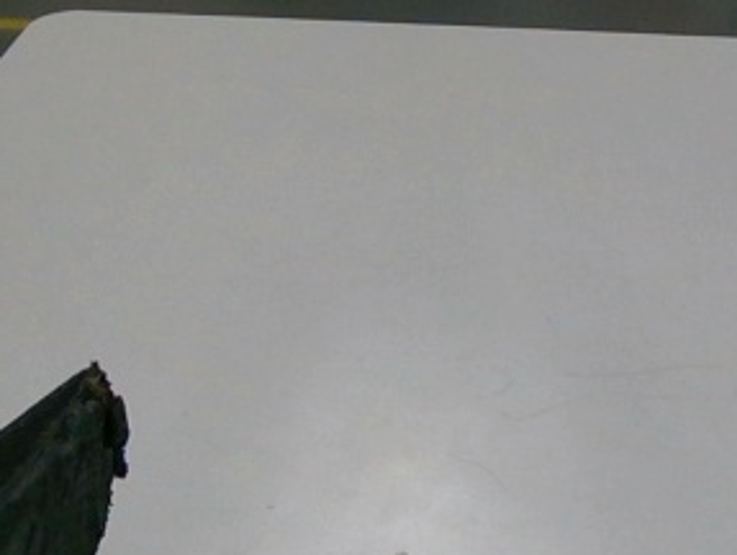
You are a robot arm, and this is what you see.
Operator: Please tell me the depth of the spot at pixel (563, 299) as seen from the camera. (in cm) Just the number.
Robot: 45.5
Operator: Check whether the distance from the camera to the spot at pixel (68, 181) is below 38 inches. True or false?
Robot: true
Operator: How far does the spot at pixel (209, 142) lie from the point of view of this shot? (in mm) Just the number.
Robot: 573
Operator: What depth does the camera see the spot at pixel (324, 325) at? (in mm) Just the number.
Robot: 441
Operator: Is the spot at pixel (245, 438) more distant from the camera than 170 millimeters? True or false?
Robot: true
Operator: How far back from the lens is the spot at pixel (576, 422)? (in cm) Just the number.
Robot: 38.9
